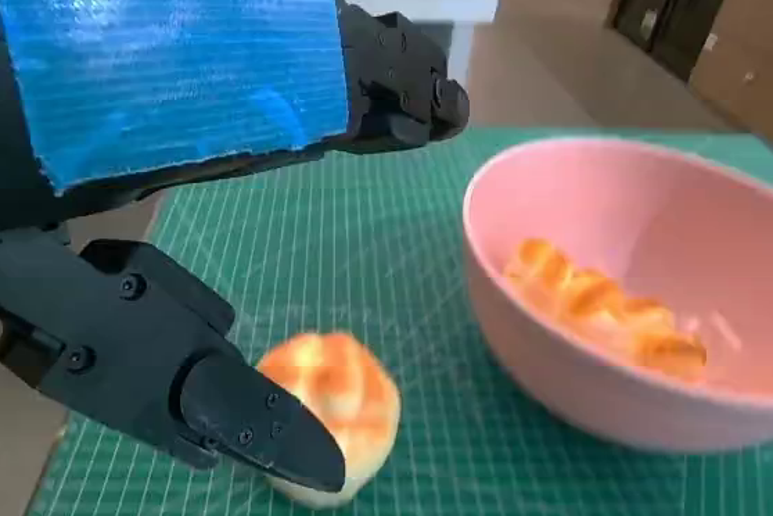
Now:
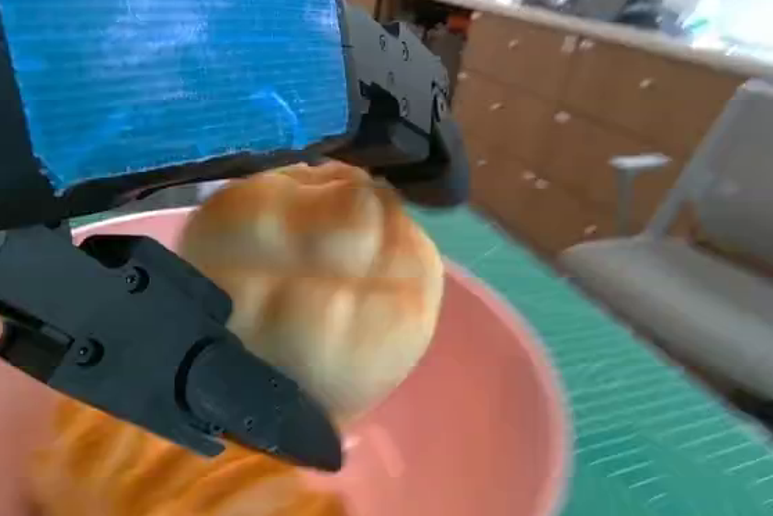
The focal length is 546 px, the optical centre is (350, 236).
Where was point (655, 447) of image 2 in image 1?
out of view
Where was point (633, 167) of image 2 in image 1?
out of view
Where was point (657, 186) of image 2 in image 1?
out of view
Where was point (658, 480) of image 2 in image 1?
out of view
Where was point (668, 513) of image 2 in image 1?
out of view
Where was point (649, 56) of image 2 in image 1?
out of view
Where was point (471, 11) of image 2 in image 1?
out of view
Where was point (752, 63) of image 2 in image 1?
out of view
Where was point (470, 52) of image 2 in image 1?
out of view
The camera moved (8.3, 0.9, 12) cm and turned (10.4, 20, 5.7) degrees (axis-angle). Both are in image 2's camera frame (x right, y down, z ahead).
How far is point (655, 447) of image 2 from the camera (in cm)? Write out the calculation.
In image 1: out of view, so can't triangulate
Depth ≈ 28.9 cm
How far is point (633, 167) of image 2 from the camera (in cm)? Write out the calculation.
In image 1: out of view, so can't triangulate
Depth ≈ 121.5 cm
